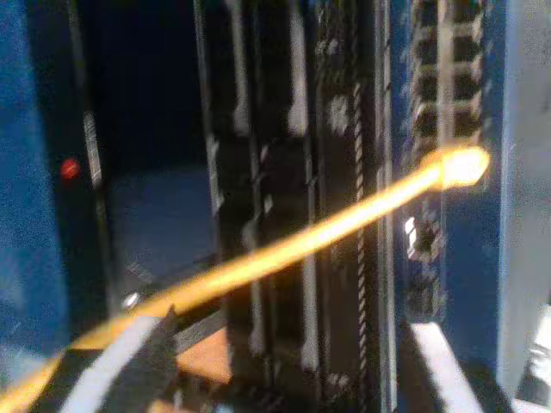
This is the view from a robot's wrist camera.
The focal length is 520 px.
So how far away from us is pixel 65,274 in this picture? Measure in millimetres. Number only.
274
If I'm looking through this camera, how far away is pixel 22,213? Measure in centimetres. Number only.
25.3
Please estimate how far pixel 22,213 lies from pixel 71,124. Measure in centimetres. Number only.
5.0
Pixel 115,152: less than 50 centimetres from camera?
yes
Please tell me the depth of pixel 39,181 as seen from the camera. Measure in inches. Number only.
10.1
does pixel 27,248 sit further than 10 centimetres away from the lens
yes
